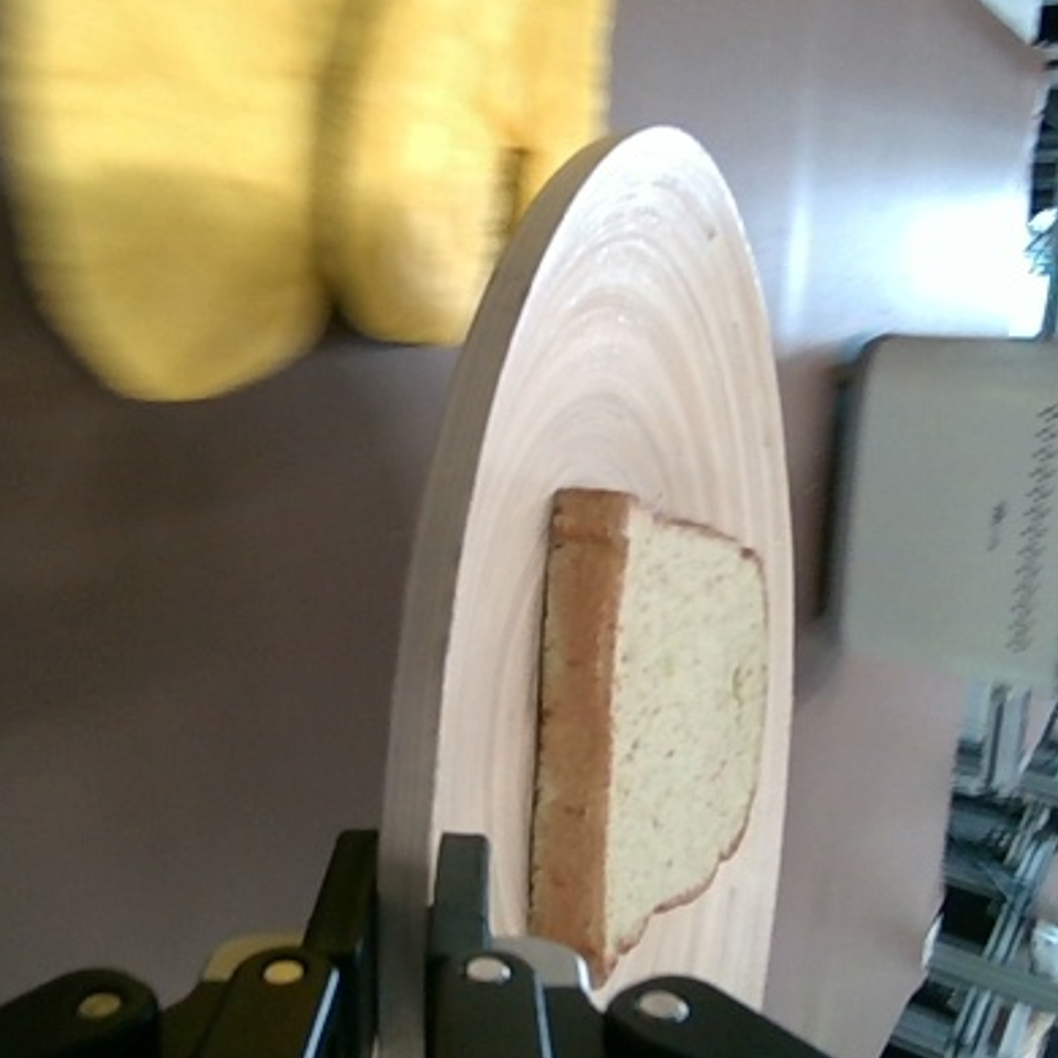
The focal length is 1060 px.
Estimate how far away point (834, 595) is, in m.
0.801
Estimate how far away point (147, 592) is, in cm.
29.5
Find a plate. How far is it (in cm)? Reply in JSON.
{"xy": [614, 370], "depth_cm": 23.9}
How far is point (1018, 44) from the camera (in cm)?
111.5
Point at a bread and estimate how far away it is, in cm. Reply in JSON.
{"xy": [657, 600], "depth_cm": 23.6}
